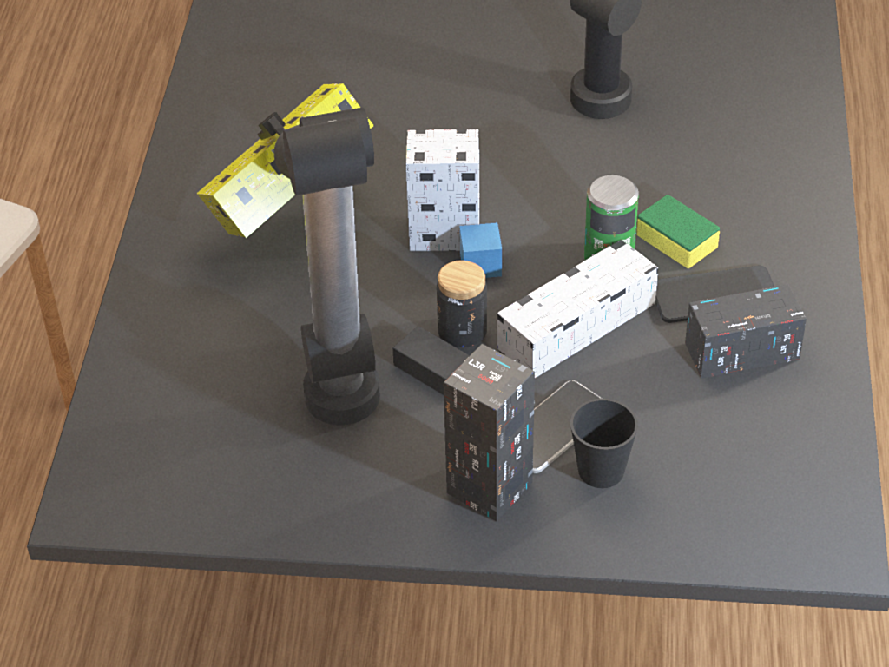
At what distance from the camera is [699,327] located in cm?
229.3

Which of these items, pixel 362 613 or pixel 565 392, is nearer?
pixel 565 392

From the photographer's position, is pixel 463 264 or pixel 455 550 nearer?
pixel 455 550

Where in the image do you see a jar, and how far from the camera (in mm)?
(462, 304), 2310 mm

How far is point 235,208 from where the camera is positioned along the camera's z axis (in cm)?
239.7

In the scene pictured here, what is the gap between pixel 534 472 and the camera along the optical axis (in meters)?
2.225

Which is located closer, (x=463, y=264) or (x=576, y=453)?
(x=576, y=453)

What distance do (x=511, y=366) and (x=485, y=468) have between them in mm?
126

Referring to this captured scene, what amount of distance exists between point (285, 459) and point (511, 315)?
333 mm

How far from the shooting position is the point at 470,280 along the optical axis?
231.1cm

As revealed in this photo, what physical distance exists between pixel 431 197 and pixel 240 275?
0.276m

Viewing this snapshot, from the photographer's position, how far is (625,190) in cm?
239.1

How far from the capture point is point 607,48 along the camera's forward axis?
2.607 metres

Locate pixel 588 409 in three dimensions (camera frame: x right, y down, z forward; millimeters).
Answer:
(169, 89, 2195)

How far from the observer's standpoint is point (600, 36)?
8.509 ft

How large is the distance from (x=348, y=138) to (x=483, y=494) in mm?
462

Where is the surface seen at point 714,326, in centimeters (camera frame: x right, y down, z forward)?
(33.1, -0.9, 228.7)

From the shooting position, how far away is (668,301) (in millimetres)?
2410
